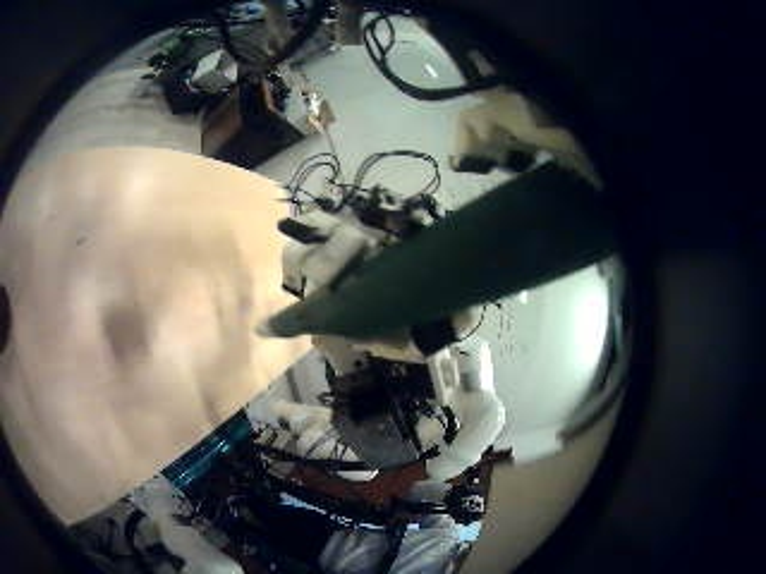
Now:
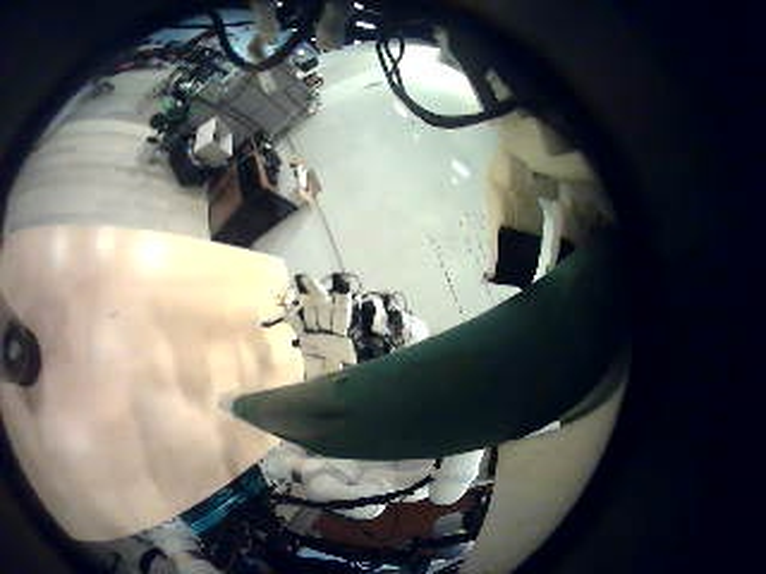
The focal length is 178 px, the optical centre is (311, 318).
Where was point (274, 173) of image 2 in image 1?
[281, 98]
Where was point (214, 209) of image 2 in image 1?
[208, 133]
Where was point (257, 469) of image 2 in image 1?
[243, 415]
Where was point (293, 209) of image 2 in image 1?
[300, 137]
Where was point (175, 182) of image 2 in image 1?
[168, 112]
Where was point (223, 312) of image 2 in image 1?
[210, 235]
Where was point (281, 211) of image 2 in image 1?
[285, 139]
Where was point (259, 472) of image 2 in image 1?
[245, 417]
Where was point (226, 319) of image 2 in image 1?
[212, 243]
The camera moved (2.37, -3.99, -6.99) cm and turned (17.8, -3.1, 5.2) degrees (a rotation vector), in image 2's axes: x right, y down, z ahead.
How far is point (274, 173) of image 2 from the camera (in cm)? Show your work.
Same point in image 1: (281, 98)
Lens distortion: too large to triangulate
Depth: about 111.1 cm
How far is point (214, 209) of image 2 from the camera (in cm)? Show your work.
Same point in image 1: (208, 133)
Lens distortion: too large to triangulate
Depth: about 131.2 cm
